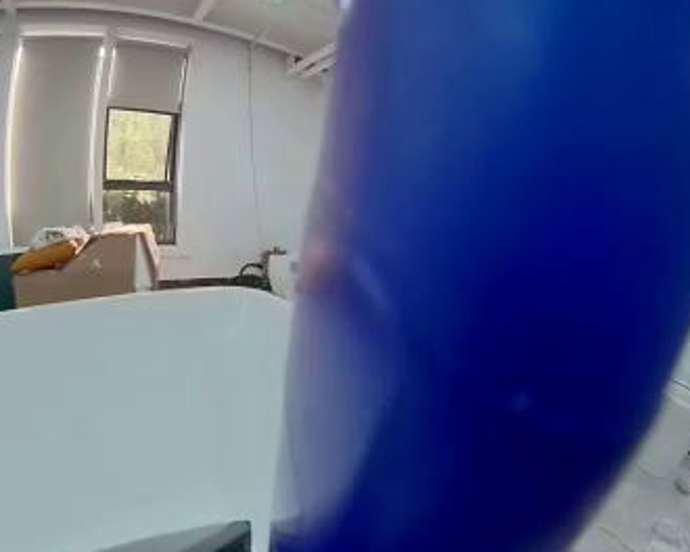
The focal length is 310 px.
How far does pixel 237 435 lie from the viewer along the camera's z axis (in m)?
0.663

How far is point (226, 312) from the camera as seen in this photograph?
0.718 m

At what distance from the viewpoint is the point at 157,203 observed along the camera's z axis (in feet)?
10.660

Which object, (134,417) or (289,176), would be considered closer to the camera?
(134,417)

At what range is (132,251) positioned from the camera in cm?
160.9

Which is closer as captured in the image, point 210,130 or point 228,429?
point 228,429

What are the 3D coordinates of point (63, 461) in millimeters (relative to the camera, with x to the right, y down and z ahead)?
(-633, 363, 465)

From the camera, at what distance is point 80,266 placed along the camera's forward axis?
1.485 metres

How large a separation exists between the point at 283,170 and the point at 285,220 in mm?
606

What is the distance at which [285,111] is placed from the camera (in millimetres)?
3807

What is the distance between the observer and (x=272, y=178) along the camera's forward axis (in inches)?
150.83

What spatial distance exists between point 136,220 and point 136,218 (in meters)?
0.023

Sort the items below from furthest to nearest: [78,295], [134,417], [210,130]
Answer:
1. [210,130]
2. [78,295]
3. [134,417]

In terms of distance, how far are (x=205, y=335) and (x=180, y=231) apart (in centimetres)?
305.8

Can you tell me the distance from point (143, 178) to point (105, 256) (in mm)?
1975

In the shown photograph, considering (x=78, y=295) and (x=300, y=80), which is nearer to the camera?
(x=78, y=295)

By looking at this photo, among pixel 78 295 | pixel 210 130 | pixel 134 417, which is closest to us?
pixel 134 417

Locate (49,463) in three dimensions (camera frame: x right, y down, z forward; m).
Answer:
(-0.657, 0.358, 0.441)

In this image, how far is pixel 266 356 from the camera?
0.633 meters

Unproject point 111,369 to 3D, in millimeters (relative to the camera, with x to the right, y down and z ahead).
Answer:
(-511, 174, 569)

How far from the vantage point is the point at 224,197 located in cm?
354.3

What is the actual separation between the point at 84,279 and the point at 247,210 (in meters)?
2.350

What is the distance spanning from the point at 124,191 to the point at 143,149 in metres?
0.476
